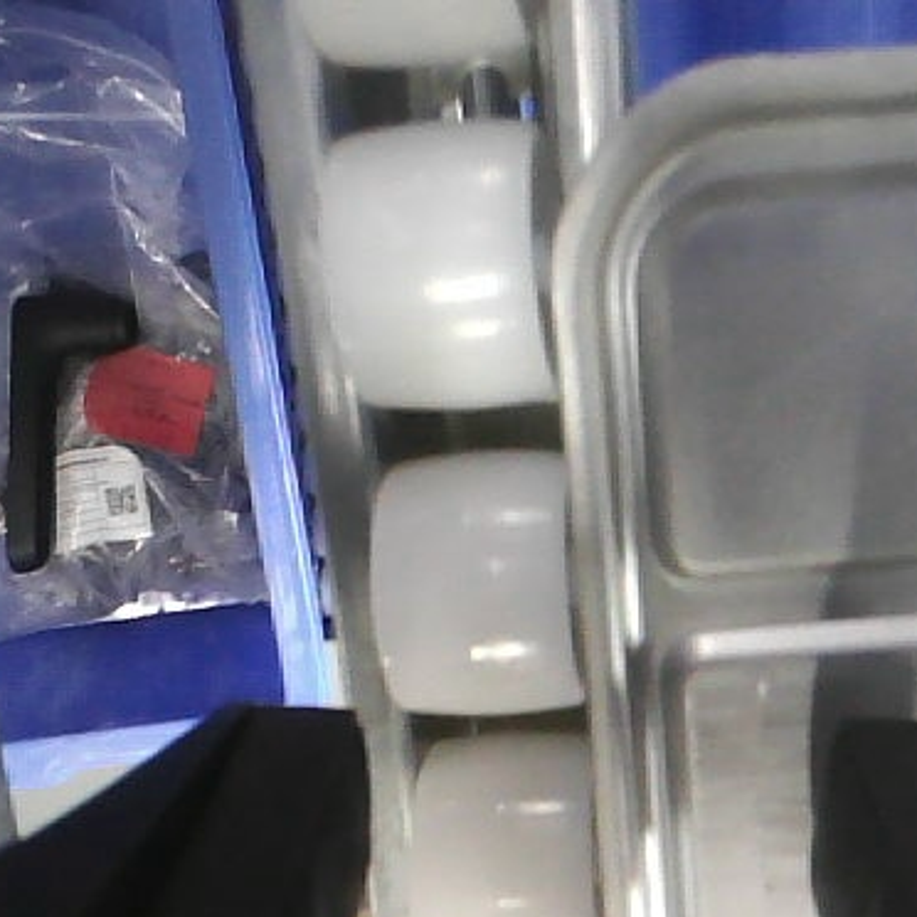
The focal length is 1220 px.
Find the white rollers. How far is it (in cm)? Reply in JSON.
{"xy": [474, 578], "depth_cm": 12.3}
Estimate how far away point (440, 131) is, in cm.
12.0
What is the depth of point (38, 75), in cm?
54.8
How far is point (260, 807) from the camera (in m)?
0.100
